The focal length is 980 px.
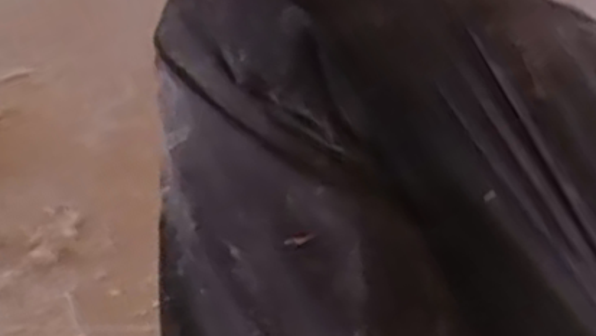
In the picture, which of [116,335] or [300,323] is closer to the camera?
[300,323]

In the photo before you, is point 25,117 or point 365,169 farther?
point 25,117

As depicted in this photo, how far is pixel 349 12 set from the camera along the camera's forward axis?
0.478 meters

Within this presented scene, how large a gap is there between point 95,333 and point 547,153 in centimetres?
30.9

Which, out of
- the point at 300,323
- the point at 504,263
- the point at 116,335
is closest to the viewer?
the point at 300,323

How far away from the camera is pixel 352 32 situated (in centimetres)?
46.9

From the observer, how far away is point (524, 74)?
0.479 meters

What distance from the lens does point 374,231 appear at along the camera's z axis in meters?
0.452

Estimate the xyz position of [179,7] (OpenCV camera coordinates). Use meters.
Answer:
(-0.064, -0.086, 0.523)

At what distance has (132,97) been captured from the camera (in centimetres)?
82.1

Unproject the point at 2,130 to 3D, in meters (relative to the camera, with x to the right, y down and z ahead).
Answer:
(-0.237, -0.030, 0.776)

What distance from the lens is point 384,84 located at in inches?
18.28

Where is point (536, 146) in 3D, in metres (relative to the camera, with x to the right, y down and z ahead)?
(0.112, -0.010, 0.463)

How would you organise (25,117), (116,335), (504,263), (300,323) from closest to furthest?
(300,323) → (504,263) → (116,335) → (25,117)

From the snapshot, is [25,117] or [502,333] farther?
[25,117]

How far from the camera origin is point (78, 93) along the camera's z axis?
828mm

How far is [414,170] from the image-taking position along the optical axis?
0.468 meters

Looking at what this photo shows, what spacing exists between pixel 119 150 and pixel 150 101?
0.073 m

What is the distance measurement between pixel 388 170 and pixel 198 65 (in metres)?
0.116

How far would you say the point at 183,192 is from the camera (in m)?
0.492

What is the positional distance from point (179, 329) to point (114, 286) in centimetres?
16.0

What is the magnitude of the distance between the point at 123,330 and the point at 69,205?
0.130 meters

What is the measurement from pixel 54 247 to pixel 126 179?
8.4cm
